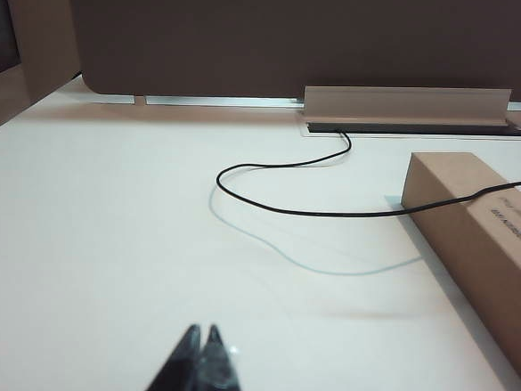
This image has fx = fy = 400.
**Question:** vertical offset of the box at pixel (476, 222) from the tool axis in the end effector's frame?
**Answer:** Down: 10.7 cm.

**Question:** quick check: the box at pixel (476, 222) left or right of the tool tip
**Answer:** Right.

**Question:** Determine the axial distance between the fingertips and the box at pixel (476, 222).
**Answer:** ~20.2 cm.

